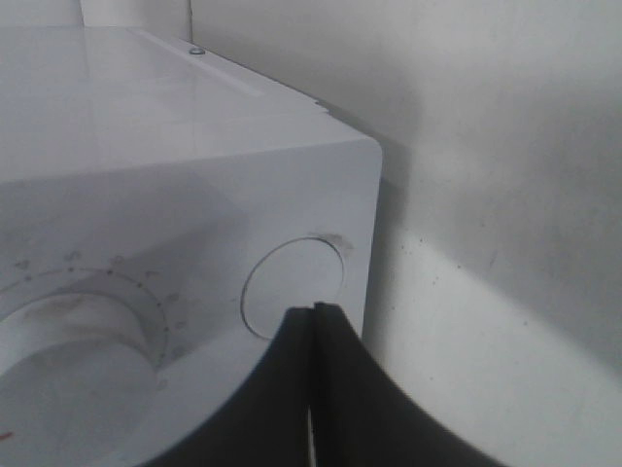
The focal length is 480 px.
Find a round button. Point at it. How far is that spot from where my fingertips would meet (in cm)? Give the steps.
Where the fingertips would meet: at (311, 342), depth ~ 12.0 cm
Round button: at (292, 288), depth ~ 14.3 cm
Forward = object depth - fingertip depth = 14.3 - 12.0 = 2.3 cm
Right of the fingertips ~ -0.6 cm
Down from the fingertips ~ -1.0 cm
Total distance = sqrt(forward**2 + right**2 + down**2) = sqrt(2.3**2 + (-0.6)**2 + (-1.0)**2) = 2.6 cm
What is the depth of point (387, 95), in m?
0.16
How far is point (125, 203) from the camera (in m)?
0.11
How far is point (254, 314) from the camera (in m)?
0.14
